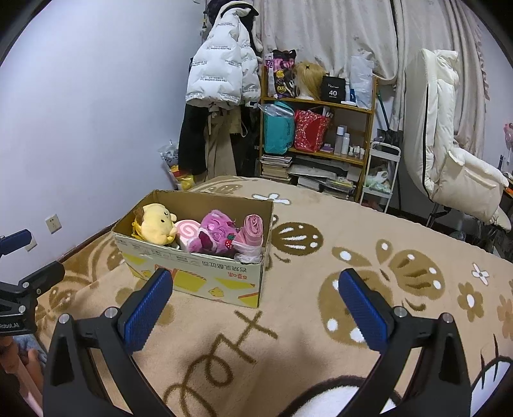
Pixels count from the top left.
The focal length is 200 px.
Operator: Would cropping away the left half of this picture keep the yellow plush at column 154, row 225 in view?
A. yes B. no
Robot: B
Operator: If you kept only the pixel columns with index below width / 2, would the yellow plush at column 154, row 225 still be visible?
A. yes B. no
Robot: A
